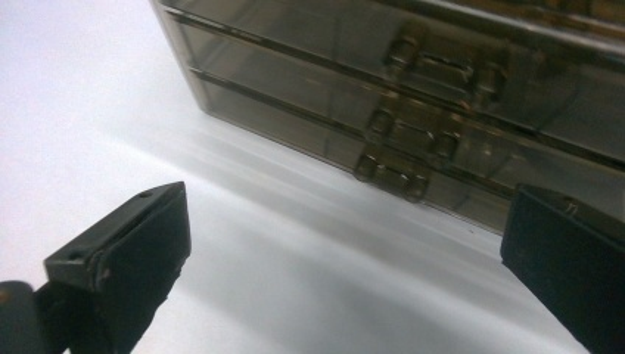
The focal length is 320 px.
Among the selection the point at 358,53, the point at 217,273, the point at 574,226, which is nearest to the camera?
the point at 574,226

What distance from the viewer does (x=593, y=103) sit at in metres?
0.089

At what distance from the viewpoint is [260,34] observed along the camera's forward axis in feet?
0.407

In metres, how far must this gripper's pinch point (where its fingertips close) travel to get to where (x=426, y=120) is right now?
0.045

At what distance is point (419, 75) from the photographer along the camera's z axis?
9.8 centimetres

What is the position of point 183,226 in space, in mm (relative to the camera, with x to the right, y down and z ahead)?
(-34, 13, 85)

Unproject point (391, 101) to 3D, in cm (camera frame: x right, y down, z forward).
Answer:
(3.0, -2.9, 12.1)

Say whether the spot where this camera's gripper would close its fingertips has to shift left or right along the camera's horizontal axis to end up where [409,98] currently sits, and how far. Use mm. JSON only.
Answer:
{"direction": "right", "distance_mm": 26}

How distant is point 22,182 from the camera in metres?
0.174

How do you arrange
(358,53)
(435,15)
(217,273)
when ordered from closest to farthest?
(435,15) → (358,53) → (217,273)

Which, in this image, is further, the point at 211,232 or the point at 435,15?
the point at 211,232

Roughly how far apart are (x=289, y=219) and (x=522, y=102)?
0.111 metres

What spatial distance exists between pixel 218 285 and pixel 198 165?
0.219 feet

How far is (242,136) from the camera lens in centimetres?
18.8

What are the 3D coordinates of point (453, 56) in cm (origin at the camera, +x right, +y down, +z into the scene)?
(4.2, -3.6, 9.5)

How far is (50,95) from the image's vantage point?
20.2 centimetres

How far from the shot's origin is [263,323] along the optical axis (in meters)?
0.143

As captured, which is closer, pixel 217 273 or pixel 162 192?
pixel 162 192

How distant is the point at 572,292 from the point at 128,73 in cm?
24.5

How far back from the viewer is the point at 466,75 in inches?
3.69

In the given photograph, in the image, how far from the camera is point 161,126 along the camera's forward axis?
0.627 feet

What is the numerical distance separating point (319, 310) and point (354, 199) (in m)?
0.058

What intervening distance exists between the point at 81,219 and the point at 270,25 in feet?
0.451

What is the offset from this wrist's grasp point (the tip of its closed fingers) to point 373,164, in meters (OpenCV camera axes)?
(0.021, -0.012, 0.042)

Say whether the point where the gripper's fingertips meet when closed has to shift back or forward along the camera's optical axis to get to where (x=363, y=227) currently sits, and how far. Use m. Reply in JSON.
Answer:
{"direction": "forward", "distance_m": 0.050}

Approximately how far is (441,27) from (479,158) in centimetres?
5.7

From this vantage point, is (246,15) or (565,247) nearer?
(565,247)
